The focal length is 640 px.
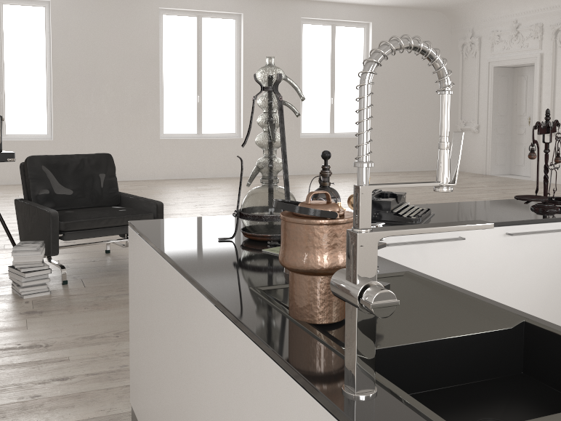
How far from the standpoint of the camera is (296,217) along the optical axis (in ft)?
4.53

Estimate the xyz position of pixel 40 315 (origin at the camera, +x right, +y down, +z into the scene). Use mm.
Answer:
(-1584, 692, 4286)

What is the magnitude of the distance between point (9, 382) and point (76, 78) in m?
9.83

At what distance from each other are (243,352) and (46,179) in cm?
463

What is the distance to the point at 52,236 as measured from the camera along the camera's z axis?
193 inches

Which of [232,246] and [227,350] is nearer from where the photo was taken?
[227,350]

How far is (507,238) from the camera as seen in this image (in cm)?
277

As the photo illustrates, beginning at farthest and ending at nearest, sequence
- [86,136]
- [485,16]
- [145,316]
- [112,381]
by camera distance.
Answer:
[485,16] > [86,136] > [112,381] > [145,316]

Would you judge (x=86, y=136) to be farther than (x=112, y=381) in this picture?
Yes

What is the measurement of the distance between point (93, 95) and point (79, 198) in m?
7.16

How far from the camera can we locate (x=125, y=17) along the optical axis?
12.3 meters

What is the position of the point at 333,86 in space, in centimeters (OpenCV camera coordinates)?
(121, -280, 1442)

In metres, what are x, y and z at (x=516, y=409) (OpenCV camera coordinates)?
(0.46, 0.38, 1.28)

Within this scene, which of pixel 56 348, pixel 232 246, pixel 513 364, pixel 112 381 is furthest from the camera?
pixel 56 348

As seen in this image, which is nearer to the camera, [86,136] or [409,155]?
[86,136]

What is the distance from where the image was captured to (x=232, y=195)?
10.5m

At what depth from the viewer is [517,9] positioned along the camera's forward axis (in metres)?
13.3

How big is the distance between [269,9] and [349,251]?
13.1m

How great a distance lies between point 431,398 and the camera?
4.33 ft

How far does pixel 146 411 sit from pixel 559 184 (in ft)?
38.9

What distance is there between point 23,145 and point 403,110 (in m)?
8.42

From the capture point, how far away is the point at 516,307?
284 centimetres

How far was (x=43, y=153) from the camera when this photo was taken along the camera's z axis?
12.1 metres
